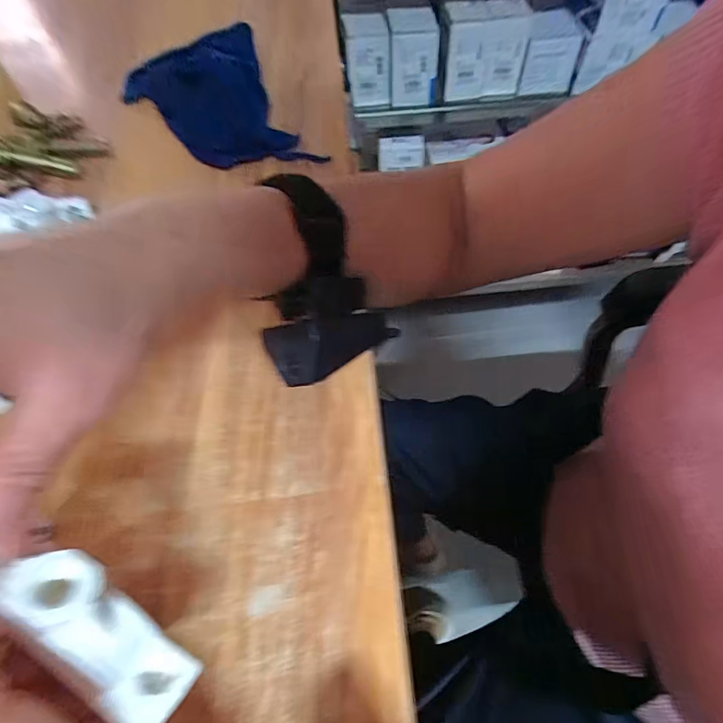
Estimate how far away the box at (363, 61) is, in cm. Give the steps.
Endpoints: (364, 11), (374, 108)
Real size ≈ 15.5 cm
Size in the image = √((374 − 364)² + (108 − 11)²) = 98 px
Focal length ≈ 430 px
Depth = focal length × real size ÷ size in the image = 430 × 15.5 ÷ 98 = 68.0 cm
